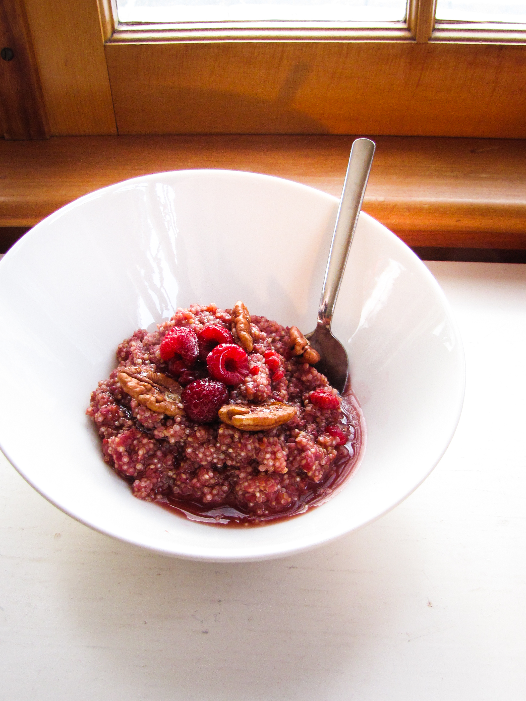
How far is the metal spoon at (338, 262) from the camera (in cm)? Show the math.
Opposite edges: (359, 138), (330, 384)
True size parallel to the image plane ≈ 12.6 cm
Size in the image = sqrt((359 - 330)^2 + (384 - 138)^2) = 248 px
Focal length ≈ 580 px
Depth = focal length * true size / size in the image = 580 * 12.6 / 248 = 29.5 cm
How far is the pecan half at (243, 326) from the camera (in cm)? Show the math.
Opposite edges: (240, 300), (245, 350)
True size parallel to the image plane ≈ 2.4 cm
Size in the image = sqrt((245 - 240)^2 + (350 - 300)^2) = 50 px
Depth = focal length * true size / size in the image = 580 * 2.4 / 50 = 27.8 cm
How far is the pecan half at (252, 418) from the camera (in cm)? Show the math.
Opposite edges: (218, 415), (296, 413)
True size parallel to the image plane ≈ 3.2 cm
Size in the image = sqrt((296 - 218)^2 + (415 - 413)^2) = 78 px
Depth = focal length * true size / size in the image = 580 * 3.2 / 78 = 23.8 cm
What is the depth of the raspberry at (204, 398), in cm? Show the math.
Opposite edges: (181, 399), (228, 399)
True size parallel to the image plane ≈ 2.0 cm
Size in the image = 228 - 181 = 47 px
Depth = focal length * true size / size in the image = 580 * 2.0 / 47 = 24.7 cm
